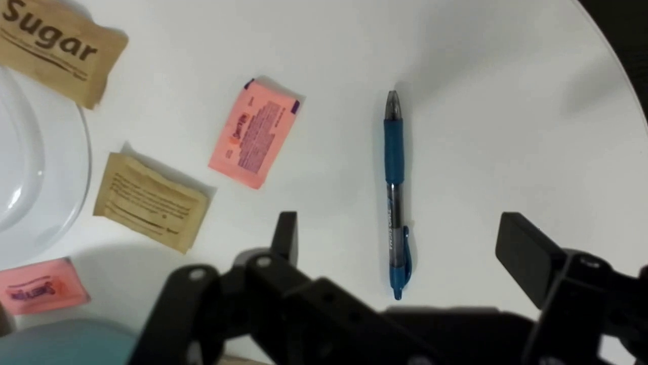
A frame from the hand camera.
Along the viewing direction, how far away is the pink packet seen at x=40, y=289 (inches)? Depth: 9.8 inches.
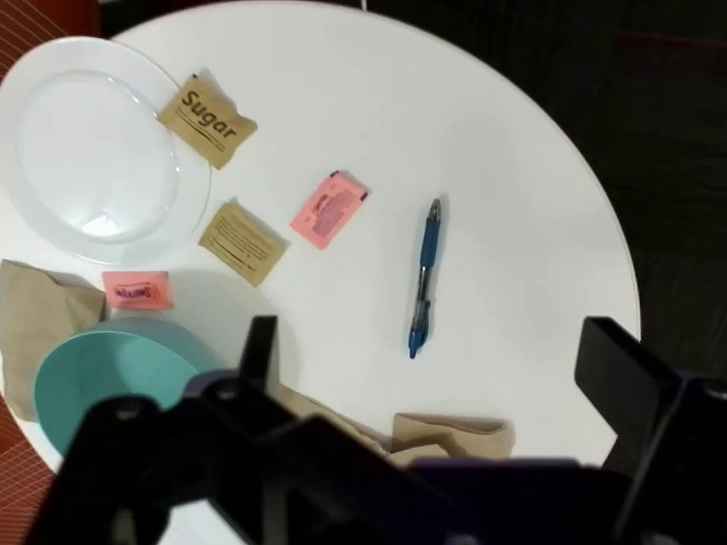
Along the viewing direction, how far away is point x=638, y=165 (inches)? Depth: 46.7 inches.
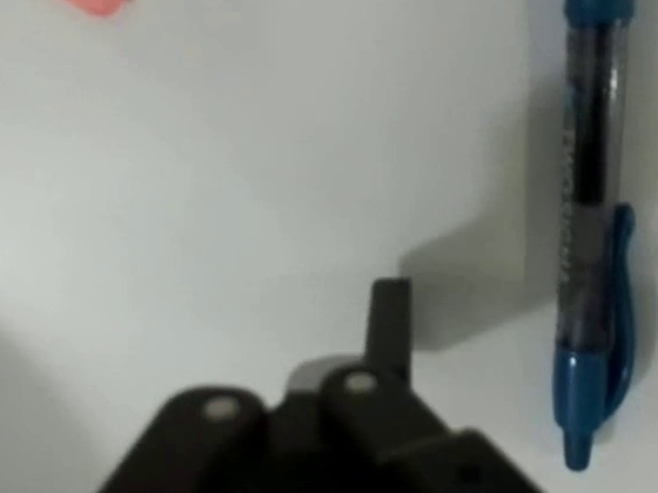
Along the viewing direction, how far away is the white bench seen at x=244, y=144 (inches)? Depth: 6.2 inches.
